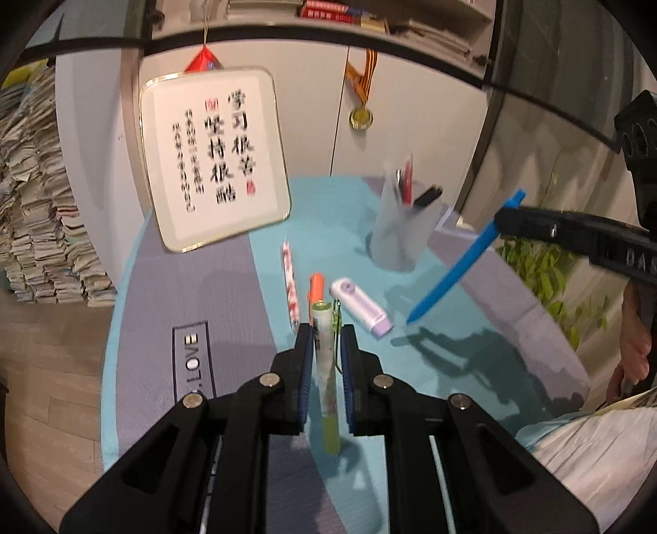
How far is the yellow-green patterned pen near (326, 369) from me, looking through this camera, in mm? I'd estimate 119 millimetres.
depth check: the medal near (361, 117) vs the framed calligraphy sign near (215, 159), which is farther That's the medal.
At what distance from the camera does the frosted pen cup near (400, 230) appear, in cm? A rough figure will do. Around 28 centimetres.
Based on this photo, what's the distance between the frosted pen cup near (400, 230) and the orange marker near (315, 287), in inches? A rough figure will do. Approximately 5 inches.
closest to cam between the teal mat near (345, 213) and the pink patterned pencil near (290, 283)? The pink patterned pencil is closer to the camera.
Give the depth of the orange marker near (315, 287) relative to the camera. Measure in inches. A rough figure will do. Looks like 10 inches.
